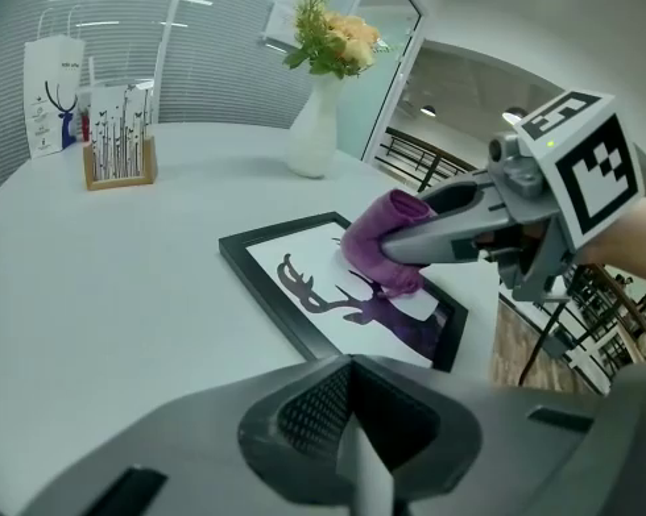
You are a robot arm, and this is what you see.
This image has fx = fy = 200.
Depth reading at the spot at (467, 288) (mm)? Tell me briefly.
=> It's 225 mm away.
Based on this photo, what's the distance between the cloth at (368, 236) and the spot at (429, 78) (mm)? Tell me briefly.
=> roughly 4650 mm
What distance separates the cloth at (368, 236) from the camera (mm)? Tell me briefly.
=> Around 161 mm.
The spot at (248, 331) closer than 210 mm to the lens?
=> Yep
